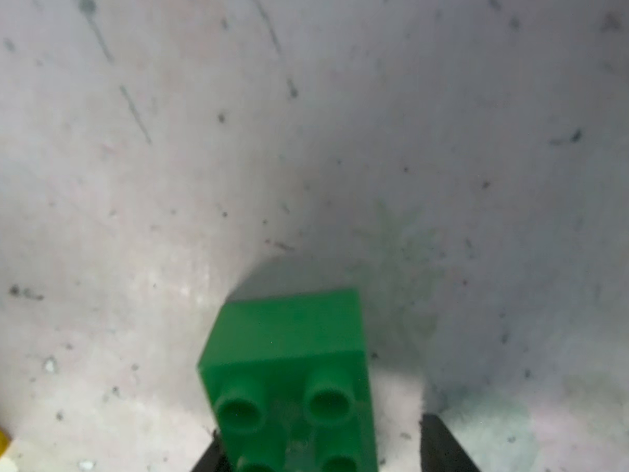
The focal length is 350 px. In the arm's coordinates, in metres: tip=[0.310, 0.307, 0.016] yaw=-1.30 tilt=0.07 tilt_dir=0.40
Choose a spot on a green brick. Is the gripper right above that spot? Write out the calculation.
Green brick: at (283, 367)
Going straight down, the gripper lands at: (326, 432)
Error right in the picture ≈ -0.008 m
Error up in the picture ≈ 0.036 m
Picture right, in the arm's axes = (cos(yaw), sin(yaw)) = (cos(-1.30), sin(-1.30)) = (0.267, -0.964)
Picture up, in the arm's axes = (-sin(yaw), cos(yaw)) = (0.964, 0.267)
Move = error right * picture right + error up * picture up = -0.008 * (0.267, -0.964) + 0.036 * (0.964, 0.267) = (0.033, 0.017) m
Target = tip + move = (0.310, 0.307) + (0.033, 0.017) = (0.343, 0.324) m
Distance to move = sqrt(0.033^2 + 0.017^2) = 0.037 m
Lined up (within 0.02 m)? 0.037 >= 0.02, so no
